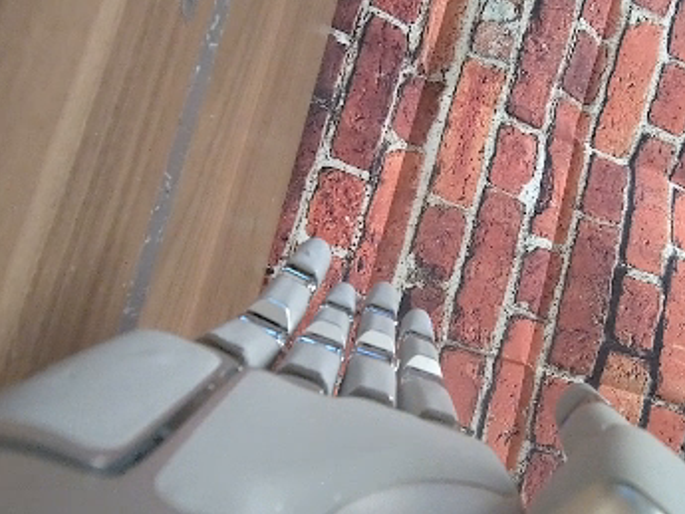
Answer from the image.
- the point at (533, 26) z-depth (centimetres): 57.1
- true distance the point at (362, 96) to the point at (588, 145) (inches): 12.3
